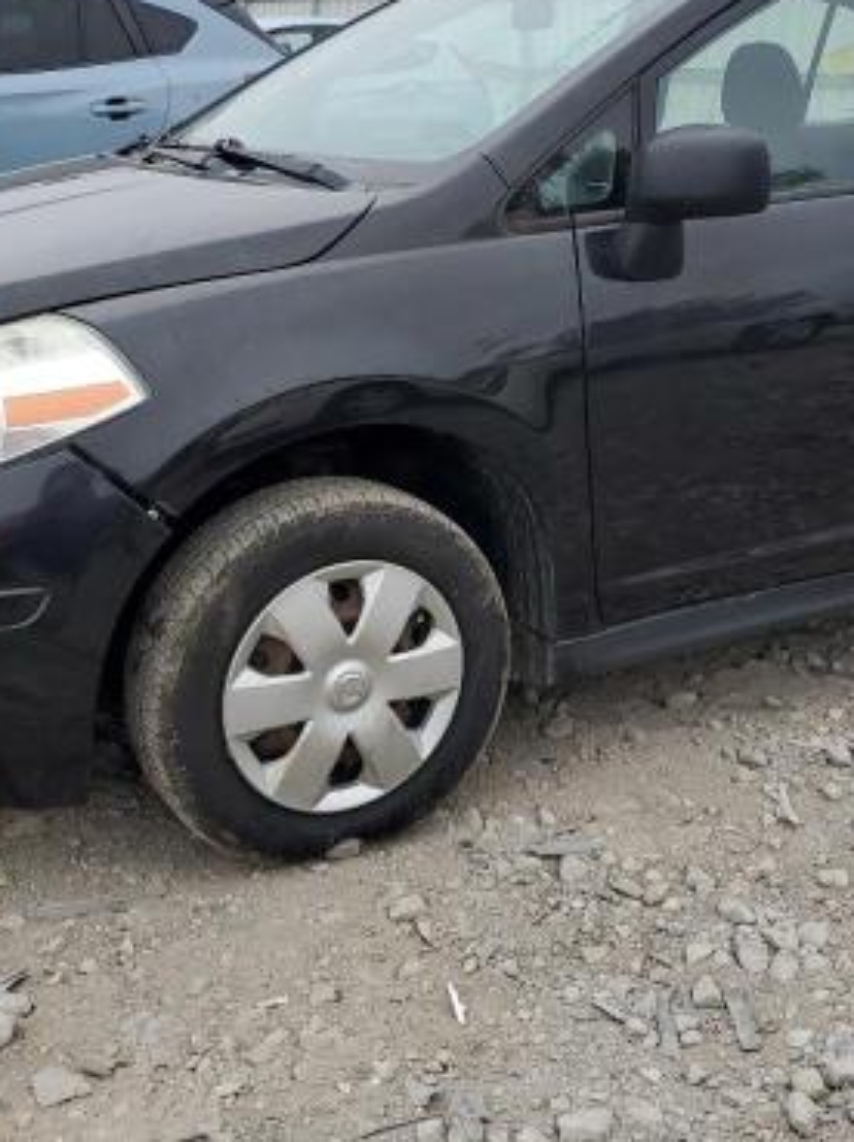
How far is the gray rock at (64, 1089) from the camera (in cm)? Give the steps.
Edge pixels: (30, 1086), (91, 1086)
Actual size: about 8.5 cm
Size in the image = 91 - 30 = 61 px
Focal length: about 1560 px
Distance from the camera = focal length * actual size / size in the image = 1560 * 8.5 / 61 = 217.4 cm
